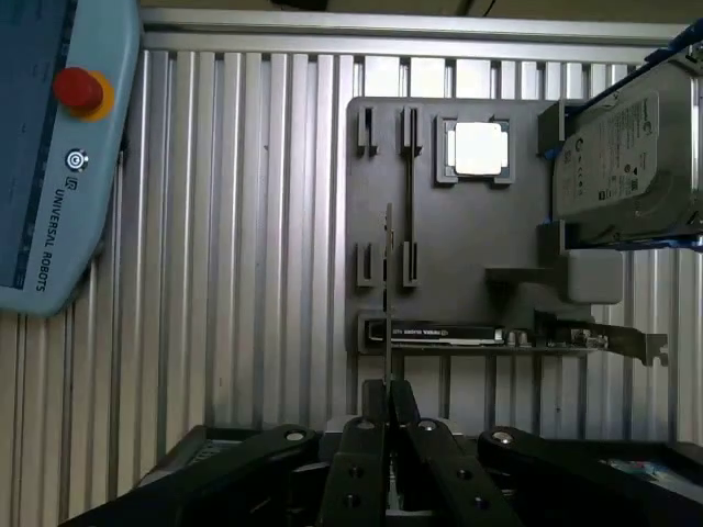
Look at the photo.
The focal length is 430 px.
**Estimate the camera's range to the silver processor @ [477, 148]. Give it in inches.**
14 in

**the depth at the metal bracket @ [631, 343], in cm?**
26 cm

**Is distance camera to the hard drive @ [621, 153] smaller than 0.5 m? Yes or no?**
Yes

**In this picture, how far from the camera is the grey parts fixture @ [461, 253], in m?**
0.36 m

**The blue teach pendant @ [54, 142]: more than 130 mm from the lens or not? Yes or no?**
Yes

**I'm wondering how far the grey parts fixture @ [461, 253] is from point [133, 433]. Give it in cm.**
31 cm

